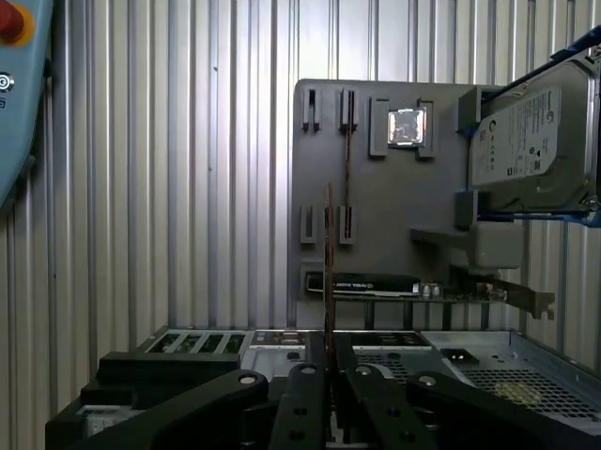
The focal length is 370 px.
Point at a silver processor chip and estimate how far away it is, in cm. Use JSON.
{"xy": [406, 122], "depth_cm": 34.9}
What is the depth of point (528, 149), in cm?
26.9
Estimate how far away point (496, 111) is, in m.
0.309
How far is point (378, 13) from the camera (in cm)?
36.2
